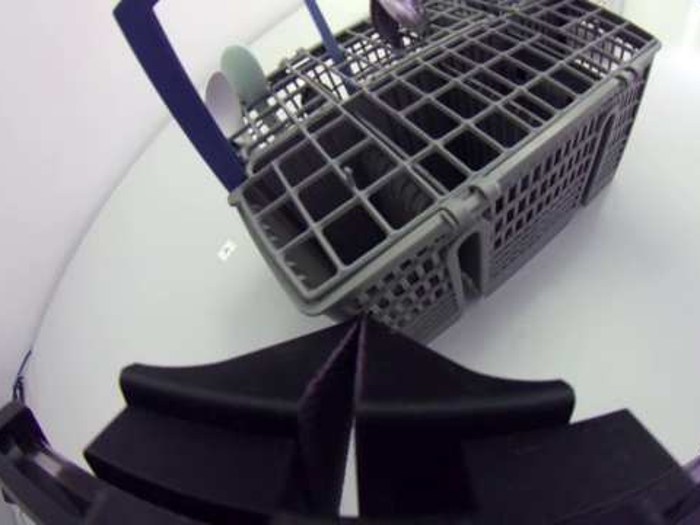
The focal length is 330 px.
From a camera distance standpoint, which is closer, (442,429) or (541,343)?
(442,429)

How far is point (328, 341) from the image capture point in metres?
0.086

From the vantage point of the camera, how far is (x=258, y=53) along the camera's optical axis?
0.485 m

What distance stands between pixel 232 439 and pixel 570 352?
0.622 feet

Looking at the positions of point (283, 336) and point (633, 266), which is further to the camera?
point (283, 336)

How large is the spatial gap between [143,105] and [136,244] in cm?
28.3

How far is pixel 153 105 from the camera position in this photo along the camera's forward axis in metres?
0.471

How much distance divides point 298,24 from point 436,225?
1.944 feet

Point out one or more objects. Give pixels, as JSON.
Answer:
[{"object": "basket", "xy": [435, 175]}]

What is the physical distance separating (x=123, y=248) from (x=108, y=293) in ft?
0.214

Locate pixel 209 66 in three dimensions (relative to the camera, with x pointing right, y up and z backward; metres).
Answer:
(-0.277, 0.364, -0.507)

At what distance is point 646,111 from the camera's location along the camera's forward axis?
0.619 ft

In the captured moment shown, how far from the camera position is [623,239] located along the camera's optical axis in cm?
16.7

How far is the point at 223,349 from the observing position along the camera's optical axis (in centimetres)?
24.7

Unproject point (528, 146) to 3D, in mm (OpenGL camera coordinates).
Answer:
(67, 43, -105)

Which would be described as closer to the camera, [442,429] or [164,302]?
[442,429]

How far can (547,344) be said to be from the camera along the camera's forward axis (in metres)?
0.165

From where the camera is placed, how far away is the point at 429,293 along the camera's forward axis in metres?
0.144
